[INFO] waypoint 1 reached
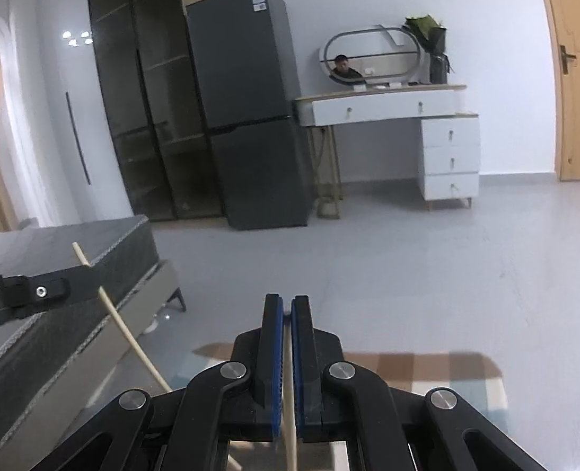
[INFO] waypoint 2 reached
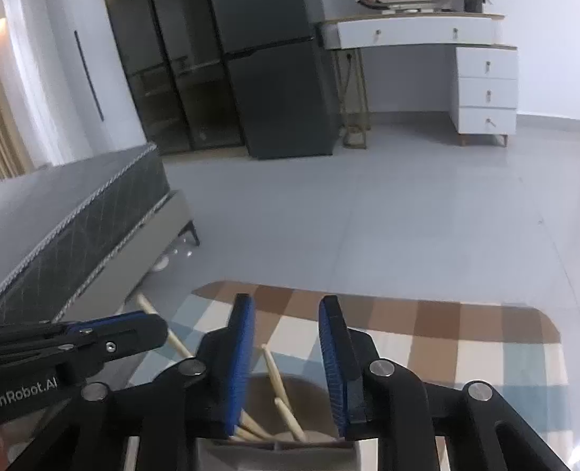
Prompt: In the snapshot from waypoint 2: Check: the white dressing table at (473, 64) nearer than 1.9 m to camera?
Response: Yes

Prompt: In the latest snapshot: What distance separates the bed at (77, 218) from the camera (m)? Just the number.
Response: 0.76

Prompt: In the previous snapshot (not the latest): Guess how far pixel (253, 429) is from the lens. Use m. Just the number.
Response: 0.07

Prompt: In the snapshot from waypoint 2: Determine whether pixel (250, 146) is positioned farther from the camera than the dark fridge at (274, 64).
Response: Yes

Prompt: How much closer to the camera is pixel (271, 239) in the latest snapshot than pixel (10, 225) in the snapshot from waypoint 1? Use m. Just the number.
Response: 1.83

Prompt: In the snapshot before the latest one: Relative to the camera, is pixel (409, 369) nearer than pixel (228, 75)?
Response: Yes

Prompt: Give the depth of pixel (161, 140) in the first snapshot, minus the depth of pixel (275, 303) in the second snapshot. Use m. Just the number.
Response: 1.47

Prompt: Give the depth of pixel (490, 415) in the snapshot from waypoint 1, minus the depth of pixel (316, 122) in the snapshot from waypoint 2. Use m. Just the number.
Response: -1.29

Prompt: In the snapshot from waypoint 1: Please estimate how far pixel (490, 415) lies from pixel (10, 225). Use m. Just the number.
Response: 4.76

